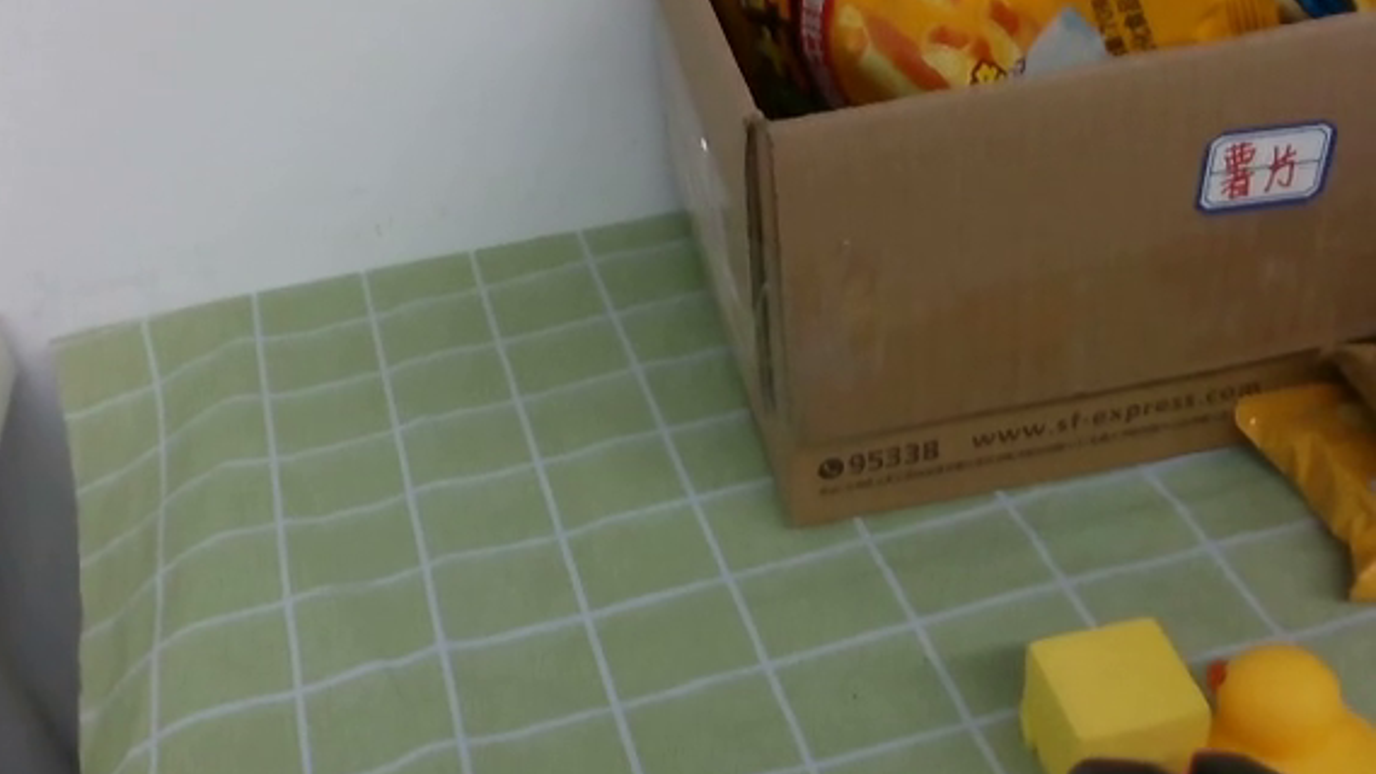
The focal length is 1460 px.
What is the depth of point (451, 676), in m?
0.49
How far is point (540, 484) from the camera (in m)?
0.56
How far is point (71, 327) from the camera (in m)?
0.69
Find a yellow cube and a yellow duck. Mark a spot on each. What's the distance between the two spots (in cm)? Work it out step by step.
Yellow cube: at (1111, 692), depth ≈ 40.0 cm
Yellow duck: at (1282, 717), depth ≈ 38.3 cm
Gap in the image plane ≈ 3.8 cm
Depth gap = 40.0 - 38.3 = 1.7 cm
Total distance = sqrt(gap in the image plane^2 + depth gap^2) = sqrt(3.8^2 + 1.7^2) = 4.2 cm
